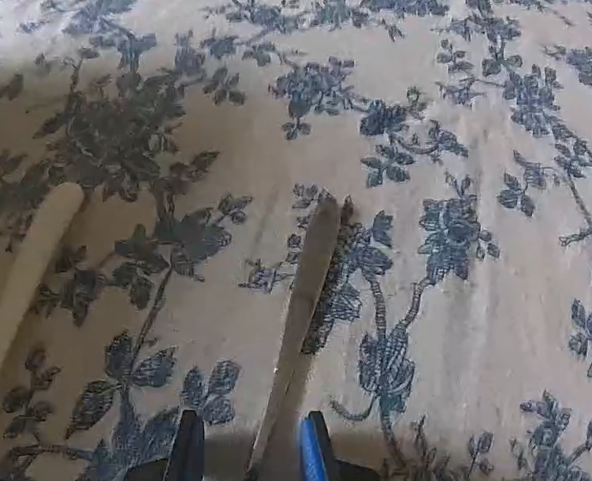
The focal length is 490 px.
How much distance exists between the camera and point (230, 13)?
0.767ft

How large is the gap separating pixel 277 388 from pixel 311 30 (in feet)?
0.579

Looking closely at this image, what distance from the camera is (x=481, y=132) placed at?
19.6 cm

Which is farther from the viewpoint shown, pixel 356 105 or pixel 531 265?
pixel 356 105

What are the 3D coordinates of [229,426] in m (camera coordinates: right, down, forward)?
(-0.018, 0.050, 0.123)

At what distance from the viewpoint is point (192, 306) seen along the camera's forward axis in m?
0.142

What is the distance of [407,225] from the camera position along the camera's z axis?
165mm

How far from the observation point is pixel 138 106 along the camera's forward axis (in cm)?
19.0

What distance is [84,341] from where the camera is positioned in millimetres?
133

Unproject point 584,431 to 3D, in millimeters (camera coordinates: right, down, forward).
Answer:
(95, 57, 128)

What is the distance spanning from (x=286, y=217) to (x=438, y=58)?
0.421 ft

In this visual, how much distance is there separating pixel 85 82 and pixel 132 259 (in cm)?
10.3

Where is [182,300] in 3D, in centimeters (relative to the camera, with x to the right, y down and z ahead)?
(-3.4, 1.8, 14.3)

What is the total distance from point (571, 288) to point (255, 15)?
194 millimetres

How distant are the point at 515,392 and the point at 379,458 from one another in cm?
4.9

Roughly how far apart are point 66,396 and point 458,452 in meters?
0.114

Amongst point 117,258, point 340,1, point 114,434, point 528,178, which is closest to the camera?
point 114,434

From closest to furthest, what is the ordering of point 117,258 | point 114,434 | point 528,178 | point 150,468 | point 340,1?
point 150,468
point 114,434
point 117,258
point 528,178
point 340,1

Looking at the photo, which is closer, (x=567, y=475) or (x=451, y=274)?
(x=567, y=475)

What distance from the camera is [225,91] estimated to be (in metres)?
0.197

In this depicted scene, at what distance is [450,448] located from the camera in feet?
0.406

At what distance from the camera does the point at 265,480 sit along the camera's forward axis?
0.380 feet

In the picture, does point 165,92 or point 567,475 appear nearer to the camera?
point 567,475
